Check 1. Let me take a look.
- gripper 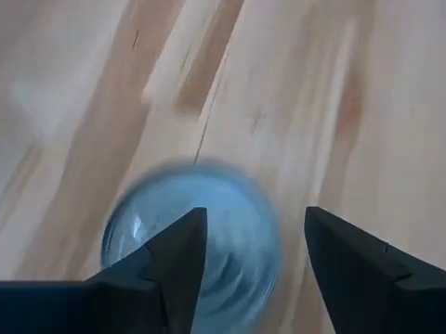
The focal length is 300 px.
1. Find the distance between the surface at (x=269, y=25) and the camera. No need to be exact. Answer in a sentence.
From the viewpoint of this photo, the surface at (x=269, y=25) is 22cm away.
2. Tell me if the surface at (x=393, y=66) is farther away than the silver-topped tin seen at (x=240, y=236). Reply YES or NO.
YES
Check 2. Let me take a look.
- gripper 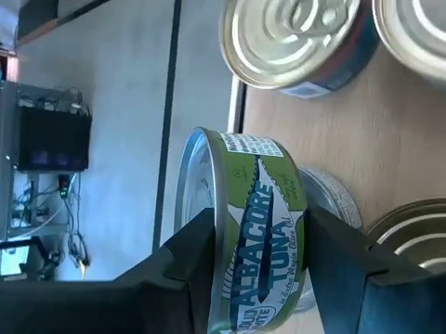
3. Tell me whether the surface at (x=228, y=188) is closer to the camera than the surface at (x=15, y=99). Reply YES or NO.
YES
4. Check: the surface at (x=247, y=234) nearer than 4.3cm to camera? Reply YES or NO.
NO
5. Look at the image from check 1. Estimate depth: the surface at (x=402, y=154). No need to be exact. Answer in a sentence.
In camera coordinates, the surface at (x=402, y=154) has a depth of 19cm.
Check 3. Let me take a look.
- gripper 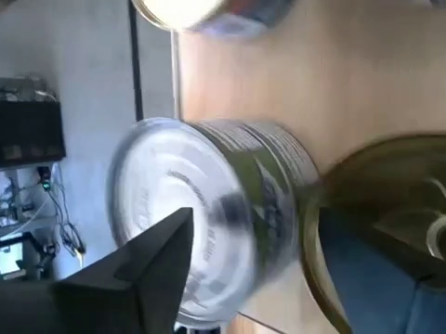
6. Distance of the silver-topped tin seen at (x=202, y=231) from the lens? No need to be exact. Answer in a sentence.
The distance from the camera to the silver-topped tin seen at (x=202, y=231) is 11cm.
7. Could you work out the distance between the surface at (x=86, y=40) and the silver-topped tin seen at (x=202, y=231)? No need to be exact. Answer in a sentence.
Measured point to point, the surface at (x=86, y=40) and the silver-topped tin seen at (x=202, y=231) are 217cm apart.
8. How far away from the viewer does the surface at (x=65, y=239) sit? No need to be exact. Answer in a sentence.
Measured from the camera, the surface at (x=65, y=239) is 253cm away.
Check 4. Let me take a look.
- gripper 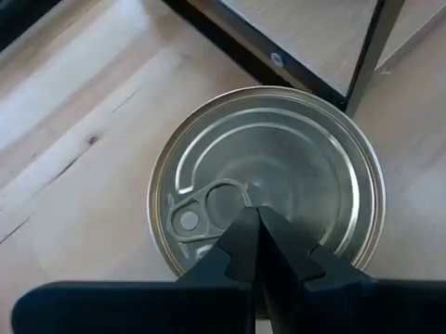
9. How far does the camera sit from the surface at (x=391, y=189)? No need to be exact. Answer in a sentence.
The camera is separated from the surface at (x=391, y=189) by 13cm.
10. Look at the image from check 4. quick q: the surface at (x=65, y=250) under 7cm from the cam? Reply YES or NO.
NO
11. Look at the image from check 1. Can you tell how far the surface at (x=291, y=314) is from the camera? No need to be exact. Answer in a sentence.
Seen from the camera, the surface at (x=291, y=314) lies at a depth of 16cm.
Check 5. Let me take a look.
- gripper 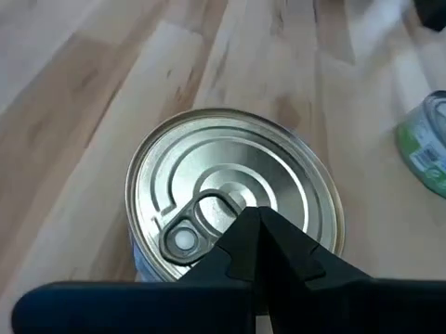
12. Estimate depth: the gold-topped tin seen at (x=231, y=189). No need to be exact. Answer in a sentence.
The gold-topped tin seen at (x=231, y=189) is at a depth of 12cm.
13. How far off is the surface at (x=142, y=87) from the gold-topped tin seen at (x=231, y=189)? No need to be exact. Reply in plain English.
Straight-line distance, the gold-topped tin seen at (x=231, y=189) to the surface at (x=142, y=87): 11cm.
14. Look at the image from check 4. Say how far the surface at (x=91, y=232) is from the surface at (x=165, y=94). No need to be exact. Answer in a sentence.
A straight line from the surface at (x=91, y=232) to the surface at (x=165, y=94) would be 8cm long.
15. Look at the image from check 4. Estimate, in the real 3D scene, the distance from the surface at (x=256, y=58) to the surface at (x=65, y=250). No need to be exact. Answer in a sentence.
The direct distance between the surface at (x=256, y=58) and the surface at (x=65, y=250) works out to 14cm.
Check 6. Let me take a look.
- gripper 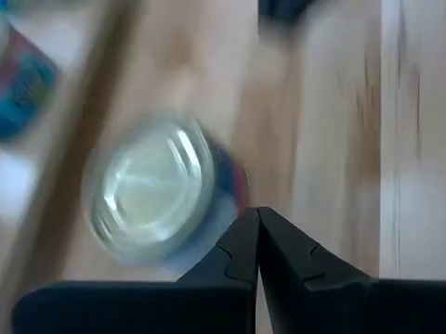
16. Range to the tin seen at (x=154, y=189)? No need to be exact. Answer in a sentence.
The camera sees the tin seen at (x=154, y=189) at a depth of 15cm.
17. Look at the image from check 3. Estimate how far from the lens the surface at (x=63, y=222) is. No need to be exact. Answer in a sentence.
As far as I can tell, the surface at (x=63, y=222) is 254cm from the camera.
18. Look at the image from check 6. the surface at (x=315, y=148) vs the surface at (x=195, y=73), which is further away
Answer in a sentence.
Of the surface at (x=315, y=148) and the surface at (x=195, y=73), the one sitting further away is the surface at (x=195, y=73).
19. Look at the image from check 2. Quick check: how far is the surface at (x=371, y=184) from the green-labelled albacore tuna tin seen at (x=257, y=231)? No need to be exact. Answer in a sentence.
The straight-line distance between the surface at (x=371, y=184) and the green-labelled albacore tuna tin seen at (x=257, y=231) is 10cm.
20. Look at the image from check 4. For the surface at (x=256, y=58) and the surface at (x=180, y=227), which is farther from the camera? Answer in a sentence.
In terms of distance to the camera, between the surface at (x=256, y=58) and the surface at (x=180, y=227) the larger belongs to the surface at (x=256, y=58).
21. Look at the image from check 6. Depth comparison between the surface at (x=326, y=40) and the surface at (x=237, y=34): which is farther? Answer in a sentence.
Between the surface at (x=326, y=40) and the surface at (x=237, y=34), the object deeper in the scene is the surface at (x=237, y=34).
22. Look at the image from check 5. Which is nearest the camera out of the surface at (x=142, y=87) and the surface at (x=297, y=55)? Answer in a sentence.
Measured from the camera, the closer of the surface at (x=142, y=87) and the surface at (x=297, y=55) is the surface at (x=142, y=87).
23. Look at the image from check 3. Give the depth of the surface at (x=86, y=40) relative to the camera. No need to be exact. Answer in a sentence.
Measured from the camera, the surface at (x=86, y=40) is 193cm away.
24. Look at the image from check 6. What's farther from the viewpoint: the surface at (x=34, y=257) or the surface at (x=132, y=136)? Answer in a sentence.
Measured from the camera, the farther of the surface at (x=34, y=257) and the surface at (x=132, y=136) is the surface at (x=34, y=257).
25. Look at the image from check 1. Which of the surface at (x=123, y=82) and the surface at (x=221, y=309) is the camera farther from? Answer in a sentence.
Measured from the camera, the farther of the surface at (x=123, y=82) and the surface at (x=221, y=309) is the surface at (x=123, y=82).
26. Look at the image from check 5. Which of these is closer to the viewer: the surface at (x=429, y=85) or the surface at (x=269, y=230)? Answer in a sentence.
The surface at (x=429, y=85) and the surface at (x=269, y=230) differ in depth, and the closer of them is the surface at (x=269, y=230).
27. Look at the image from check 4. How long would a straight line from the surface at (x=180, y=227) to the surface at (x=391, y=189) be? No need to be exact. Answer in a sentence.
Taking depth into account, the surface at (x=180, y=227) and the surface at (x=391, y=189) are 9cm apart.
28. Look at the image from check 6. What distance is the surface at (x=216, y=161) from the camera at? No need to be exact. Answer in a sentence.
The distance between the lens and the surface at (x=216, y=161) is 15cm.
